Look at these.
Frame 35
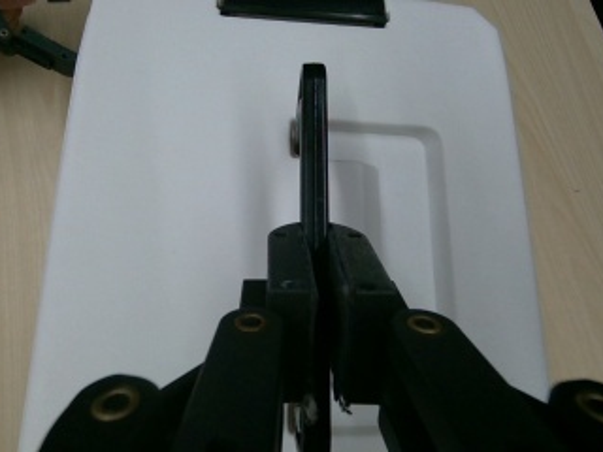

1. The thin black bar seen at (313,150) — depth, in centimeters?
Roughly 9.6 centimetres.
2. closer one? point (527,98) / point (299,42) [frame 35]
Point (299,42).
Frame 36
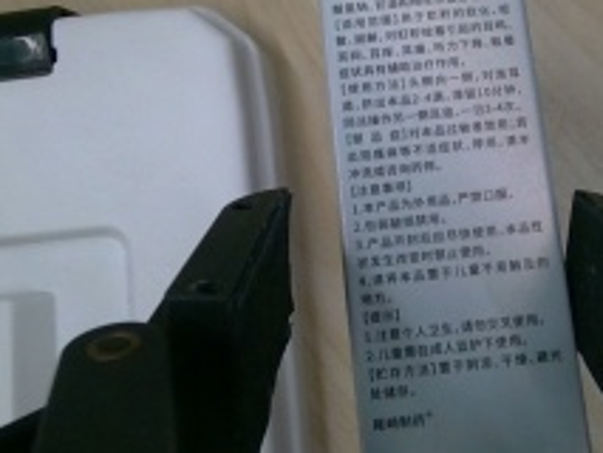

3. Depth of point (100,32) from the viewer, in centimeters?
Roughly 17.5 centimetres.
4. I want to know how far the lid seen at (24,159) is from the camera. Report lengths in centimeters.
Roughly 17.5 centimetres.
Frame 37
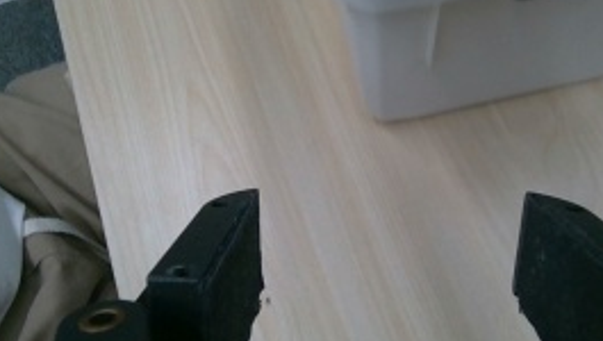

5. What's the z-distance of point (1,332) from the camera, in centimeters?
Roughly 34.9 centimetres.
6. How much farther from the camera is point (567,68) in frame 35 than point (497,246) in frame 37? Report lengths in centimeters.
15.9 centimetres.
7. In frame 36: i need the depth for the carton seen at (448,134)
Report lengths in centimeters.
Roughly 10.0 centimetres.
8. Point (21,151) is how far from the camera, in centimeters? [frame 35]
Roughly 33.8 centimetres.
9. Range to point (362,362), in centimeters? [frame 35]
Roughly 7.4 centimetres.
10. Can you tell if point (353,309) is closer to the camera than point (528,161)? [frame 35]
Yes.
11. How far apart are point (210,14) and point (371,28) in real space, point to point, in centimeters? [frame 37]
Roughly 17.1 centimetres.
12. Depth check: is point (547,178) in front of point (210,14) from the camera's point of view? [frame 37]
Yes.
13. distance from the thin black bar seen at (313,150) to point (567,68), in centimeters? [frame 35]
Roughly 41.9 centimetres.
